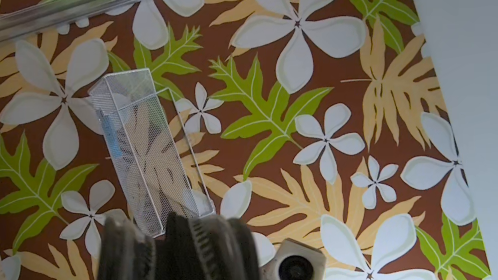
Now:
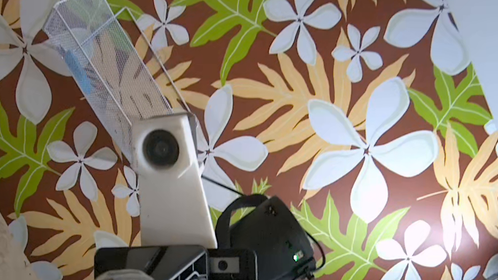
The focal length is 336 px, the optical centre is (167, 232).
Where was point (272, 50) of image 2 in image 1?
[296, 160]
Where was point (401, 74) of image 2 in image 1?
[412, 212]
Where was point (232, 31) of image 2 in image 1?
[262, 134]
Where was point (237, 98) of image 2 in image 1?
[255, 195]
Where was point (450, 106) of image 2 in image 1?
[453, 253]
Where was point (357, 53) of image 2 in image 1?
[374, 183]
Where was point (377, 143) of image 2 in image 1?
[381, 271]
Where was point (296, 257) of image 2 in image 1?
moved
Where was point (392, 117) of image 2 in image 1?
[398, 250]
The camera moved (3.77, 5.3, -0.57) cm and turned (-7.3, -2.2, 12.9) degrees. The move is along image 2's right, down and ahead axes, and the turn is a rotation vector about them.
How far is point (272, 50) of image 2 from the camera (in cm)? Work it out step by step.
Match in image 1: (296, 160)
Lens distortion: small, but non-square pixels can throw off triangulation
Depth by eye ≈ 66.1 cm
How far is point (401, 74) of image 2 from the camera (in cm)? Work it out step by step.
Match in image 1: (412, 212)
Lens distortion: small, but non-square pixels can throw off triangulation
Depth by eye ≈ 66.0 cm
